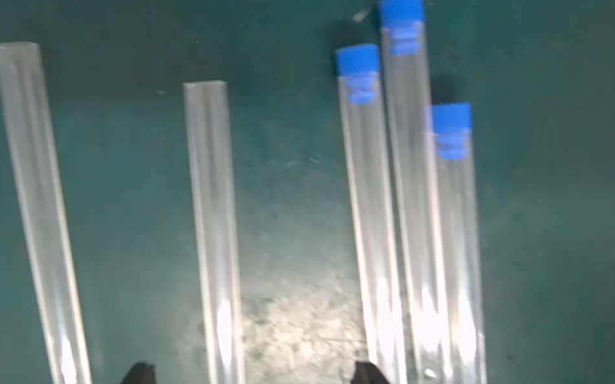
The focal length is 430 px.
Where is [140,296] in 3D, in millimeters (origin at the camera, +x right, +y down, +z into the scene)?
(-72, 41, 181)

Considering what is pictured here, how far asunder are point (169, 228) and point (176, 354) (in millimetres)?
53

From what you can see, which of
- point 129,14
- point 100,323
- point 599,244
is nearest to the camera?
point 129,14

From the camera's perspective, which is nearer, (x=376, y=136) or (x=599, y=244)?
(x=376, y=136)

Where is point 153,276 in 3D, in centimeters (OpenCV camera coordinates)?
(-6.6, 3.3, 18.0)

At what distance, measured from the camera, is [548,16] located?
0.591ft

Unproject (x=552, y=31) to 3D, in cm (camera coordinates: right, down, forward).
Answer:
(9.6, -6.1, 18.1)

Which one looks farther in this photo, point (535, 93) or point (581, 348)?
point (581, 348)

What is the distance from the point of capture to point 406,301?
0.638ft

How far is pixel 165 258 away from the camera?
0.587 feet

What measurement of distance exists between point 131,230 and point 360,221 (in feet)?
0.312

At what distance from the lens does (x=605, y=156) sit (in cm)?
19.5

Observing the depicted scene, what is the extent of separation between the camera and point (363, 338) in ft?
0.646

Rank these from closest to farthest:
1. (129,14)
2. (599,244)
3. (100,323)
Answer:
1. (129,14)
2. (100,323)
3. (599,244)

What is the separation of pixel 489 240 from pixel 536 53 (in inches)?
2.90

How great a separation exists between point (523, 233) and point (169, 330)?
15.5cm

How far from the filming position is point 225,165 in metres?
0.174

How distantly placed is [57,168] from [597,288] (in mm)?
233

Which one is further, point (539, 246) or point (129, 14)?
point (539, 246)

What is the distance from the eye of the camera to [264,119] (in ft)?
0.568

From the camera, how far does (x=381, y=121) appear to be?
0.177 metres

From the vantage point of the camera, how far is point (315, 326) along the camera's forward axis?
19.3 cm

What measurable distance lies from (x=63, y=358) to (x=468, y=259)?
0.178m
